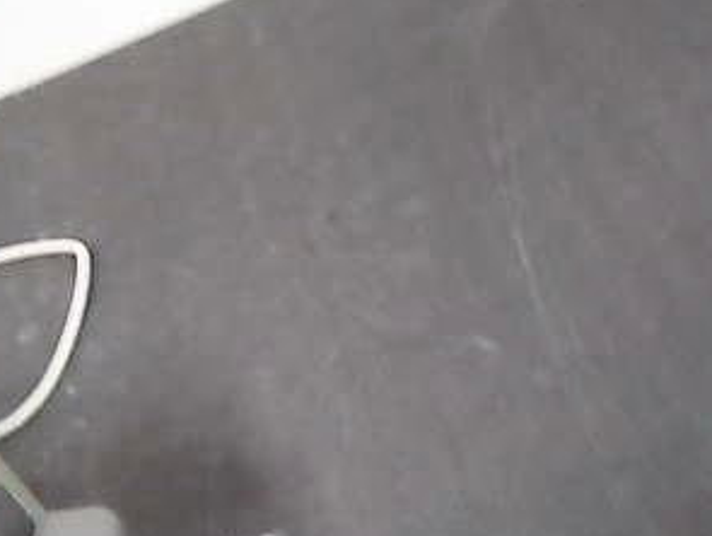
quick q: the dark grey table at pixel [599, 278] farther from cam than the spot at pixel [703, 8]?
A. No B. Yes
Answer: A. No
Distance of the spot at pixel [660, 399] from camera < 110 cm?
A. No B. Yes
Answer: B. Yes
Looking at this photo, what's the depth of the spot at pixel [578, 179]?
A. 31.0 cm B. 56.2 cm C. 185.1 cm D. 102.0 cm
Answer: B. 56.2 cm
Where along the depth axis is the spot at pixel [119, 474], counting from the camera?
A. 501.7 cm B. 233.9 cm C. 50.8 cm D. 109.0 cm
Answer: C. 50.8 cm
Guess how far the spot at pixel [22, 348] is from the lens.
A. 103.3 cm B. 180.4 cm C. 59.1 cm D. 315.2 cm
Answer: C. 59.1 cm
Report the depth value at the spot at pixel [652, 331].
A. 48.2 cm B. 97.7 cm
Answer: A. 48.2 cm
